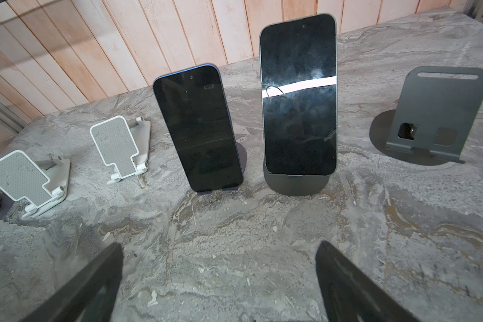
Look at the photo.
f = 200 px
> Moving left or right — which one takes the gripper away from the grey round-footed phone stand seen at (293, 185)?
left
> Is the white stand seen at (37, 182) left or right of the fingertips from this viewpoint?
left
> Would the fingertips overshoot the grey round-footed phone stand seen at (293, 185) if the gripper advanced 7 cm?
no
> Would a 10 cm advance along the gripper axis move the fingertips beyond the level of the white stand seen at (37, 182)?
no
